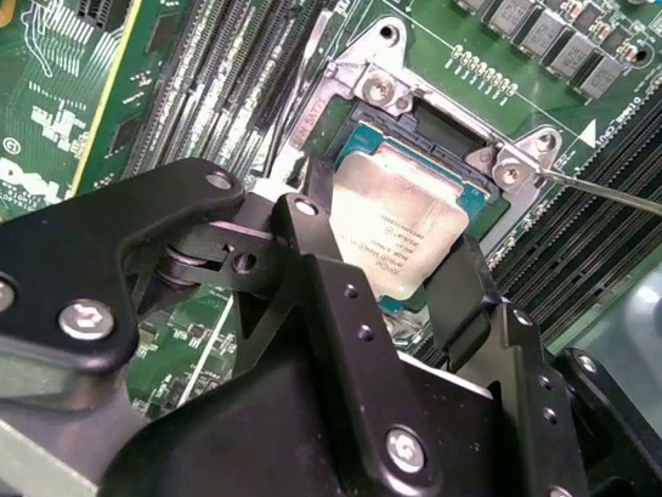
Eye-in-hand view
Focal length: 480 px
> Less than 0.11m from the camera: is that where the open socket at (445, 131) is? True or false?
false
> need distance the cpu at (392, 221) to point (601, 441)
80mm
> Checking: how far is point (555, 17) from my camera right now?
119mm
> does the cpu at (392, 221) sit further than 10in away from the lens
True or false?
false
